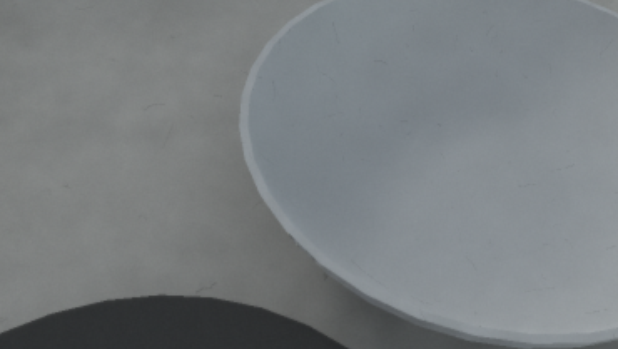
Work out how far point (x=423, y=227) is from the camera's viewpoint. 26.7 cm
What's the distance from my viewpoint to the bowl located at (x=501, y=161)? 29.2 cm
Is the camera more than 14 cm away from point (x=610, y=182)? yes
